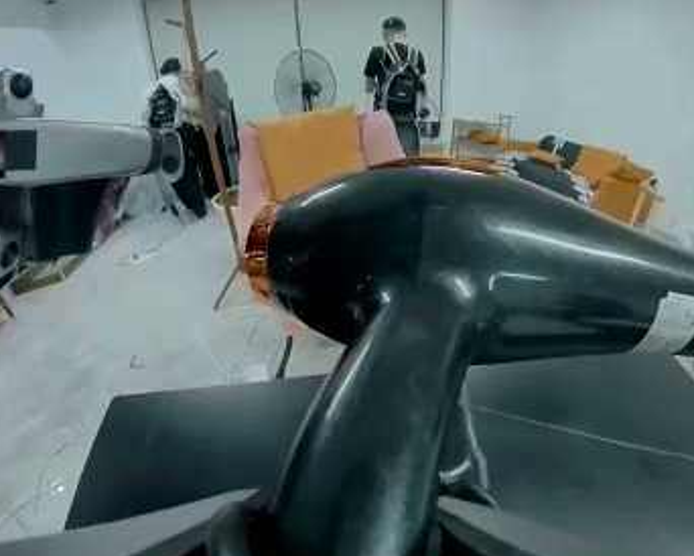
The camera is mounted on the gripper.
point (86, 289) z distance from camera	2.08 metres
point (122, 390) distance from viewpoint	1.19 metres
far object point (128, 315) vs point (92, 350)	point (128, 315)
